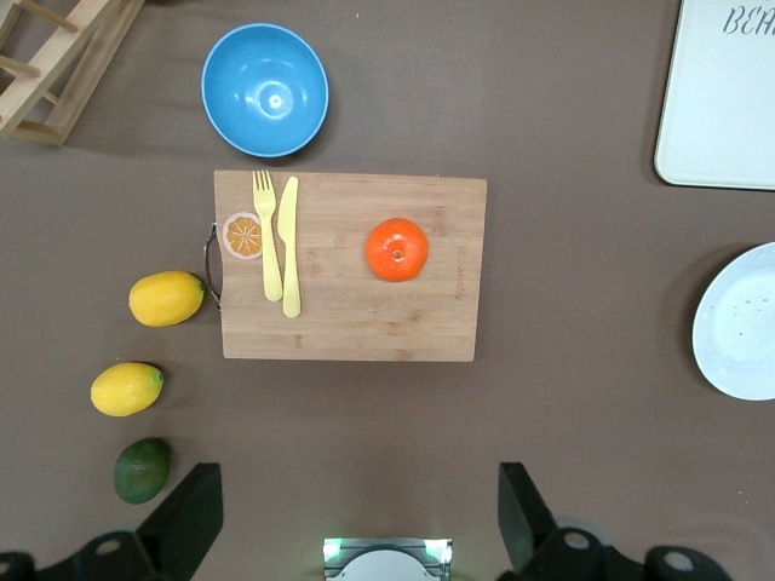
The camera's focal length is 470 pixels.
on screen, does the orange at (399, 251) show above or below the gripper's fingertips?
above

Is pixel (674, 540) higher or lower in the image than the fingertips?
lower

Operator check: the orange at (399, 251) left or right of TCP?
right

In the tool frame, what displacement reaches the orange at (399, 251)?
1.8 cm right, then 8.0 cm up, then 38.0 cm forward

